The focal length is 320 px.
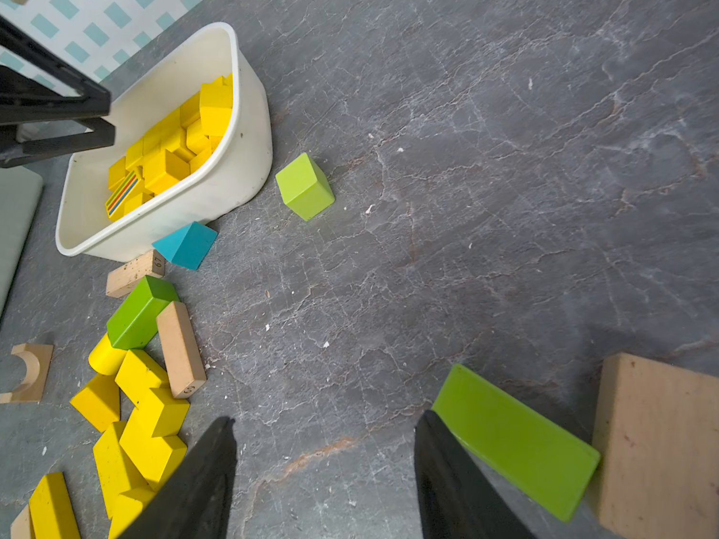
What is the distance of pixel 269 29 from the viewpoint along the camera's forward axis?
1.161ft

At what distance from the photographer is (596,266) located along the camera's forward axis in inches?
7.07

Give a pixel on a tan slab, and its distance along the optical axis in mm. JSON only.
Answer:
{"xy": [660, 452], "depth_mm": 133}

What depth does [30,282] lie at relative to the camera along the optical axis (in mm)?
424

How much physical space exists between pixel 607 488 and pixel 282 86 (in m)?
0.351

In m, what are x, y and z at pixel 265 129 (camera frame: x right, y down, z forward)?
(-0.085, -0.116, 0.275)

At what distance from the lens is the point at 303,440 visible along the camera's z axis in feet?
0.690

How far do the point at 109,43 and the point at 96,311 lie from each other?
484mm

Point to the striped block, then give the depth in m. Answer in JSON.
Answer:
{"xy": [121, 194], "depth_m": 0.329}

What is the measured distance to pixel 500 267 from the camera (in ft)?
0.643

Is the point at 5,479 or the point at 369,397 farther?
the point at 5,479

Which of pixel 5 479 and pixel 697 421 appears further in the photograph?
pixel 5 479

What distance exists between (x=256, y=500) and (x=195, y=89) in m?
0.369

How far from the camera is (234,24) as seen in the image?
1.273 ft

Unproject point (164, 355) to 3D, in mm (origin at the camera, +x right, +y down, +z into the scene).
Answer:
(-180, 74, 279)

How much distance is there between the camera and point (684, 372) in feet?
0.447

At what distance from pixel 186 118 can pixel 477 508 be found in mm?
382

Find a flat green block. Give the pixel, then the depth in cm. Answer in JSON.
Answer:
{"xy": [515, 442], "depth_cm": 14.7}

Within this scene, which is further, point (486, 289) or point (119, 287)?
point (119, 287)

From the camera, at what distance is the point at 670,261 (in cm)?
17.1
